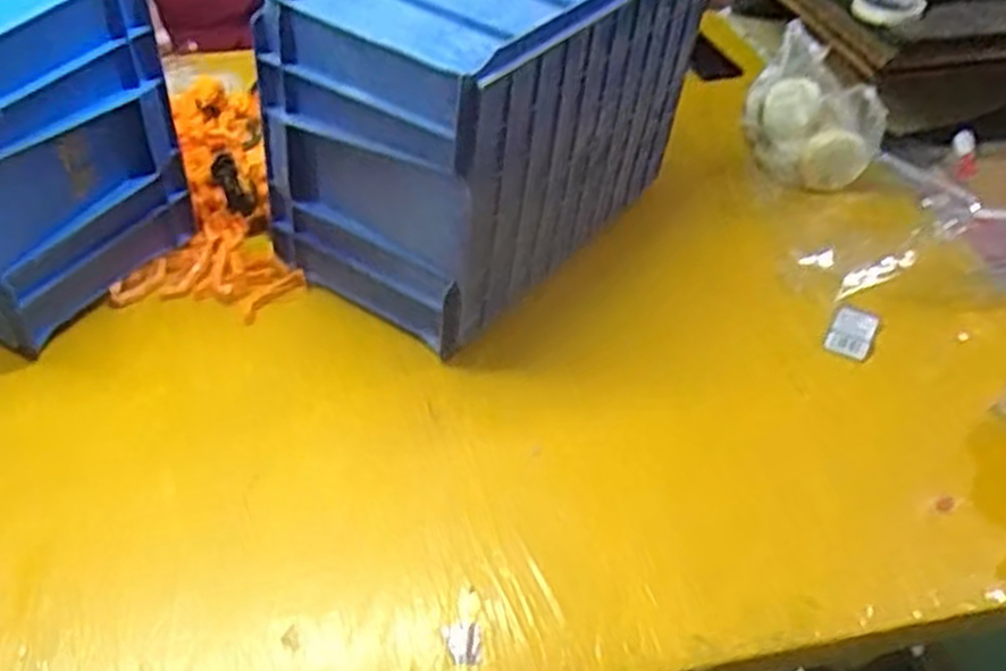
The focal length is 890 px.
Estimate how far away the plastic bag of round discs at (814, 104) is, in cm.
126.7
